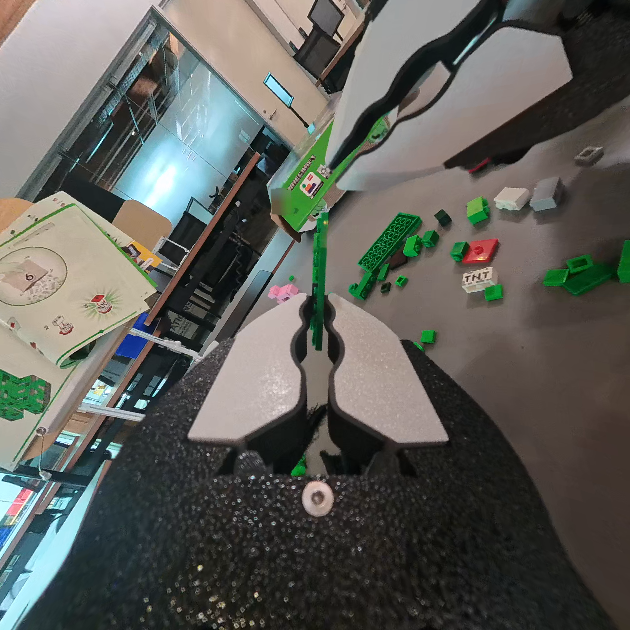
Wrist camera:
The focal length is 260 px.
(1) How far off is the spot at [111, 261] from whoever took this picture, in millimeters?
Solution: 372 millimeters
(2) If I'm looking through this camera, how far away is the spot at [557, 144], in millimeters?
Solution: 169 millimeters
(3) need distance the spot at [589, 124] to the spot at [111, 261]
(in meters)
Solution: 0.501 meters
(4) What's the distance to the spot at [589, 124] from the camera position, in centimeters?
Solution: 15.9 centimeters
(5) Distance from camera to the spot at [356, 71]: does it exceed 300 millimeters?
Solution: no
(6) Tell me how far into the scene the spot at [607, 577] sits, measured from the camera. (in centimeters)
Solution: 7.9 centimeters
